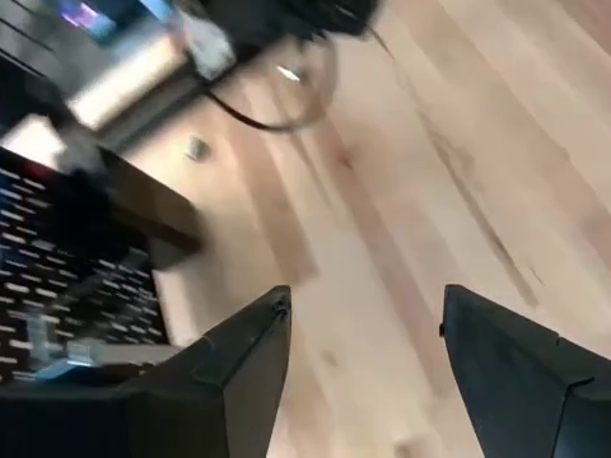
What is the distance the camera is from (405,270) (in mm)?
403

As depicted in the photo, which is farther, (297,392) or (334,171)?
(334,171)

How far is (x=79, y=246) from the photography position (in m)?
0.422

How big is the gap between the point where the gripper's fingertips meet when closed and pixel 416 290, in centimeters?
30.0

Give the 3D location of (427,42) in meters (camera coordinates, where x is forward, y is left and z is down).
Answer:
(0.468, -0.141, -0.216)

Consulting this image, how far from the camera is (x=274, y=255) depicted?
47.6 cm

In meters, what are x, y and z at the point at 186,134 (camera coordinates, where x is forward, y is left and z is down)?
(0.602, 0.169, -0.135)

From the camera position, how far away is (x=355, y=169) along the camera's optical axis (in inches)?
18.15

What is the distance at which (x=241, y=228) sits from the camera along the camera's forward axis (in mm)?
509

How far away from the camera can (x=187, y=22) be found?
639 millimetres

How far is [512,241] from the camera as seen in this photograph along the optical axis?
36.5 cm

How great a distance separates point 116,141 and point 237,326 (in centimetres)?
64.1

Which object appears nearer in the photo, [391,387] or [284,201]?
[391,387]

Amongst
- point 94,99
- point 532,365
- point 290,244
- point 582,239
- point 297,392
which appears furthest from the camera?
point 94,99

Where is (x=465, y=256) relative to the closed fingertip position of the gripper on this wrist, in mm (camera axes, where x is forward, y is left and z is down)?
(272, -133, 6)

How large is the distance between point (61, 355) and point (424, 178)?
0.371m

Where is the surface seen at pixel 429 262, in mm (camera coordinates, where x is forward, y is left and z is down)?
(394, -121, 33)

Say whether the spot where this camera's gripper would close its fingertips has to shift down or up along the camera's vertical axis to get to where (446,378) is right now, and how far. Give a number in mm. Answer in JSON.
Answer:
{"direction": "down", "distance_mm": 113}

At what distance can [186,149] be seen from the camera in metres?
0.593

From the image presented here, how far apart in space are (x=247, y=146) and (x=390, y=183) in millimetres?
204

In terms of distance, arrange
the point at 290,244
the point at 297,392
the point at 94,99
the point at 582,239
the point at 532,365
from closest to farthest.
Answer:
1. the point at 532,365
2. the point at 582,239
3. the point at 297,392
4. the point at 290,244
5. the point at 94,99

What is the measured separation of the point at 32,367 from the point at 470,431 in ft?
1.175

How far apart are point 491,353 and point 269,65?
0.558 meters

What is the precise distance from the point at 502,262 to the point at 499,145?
0.119 m

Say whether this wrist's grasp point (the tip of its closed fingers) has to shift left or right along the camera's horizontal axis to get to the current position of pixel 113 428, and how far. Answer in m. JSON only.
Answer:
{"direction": "left", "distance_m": 0.035}

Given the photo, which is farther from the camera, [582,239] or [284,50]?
[284,50]

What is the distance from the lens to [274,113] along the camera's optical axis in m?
0.539
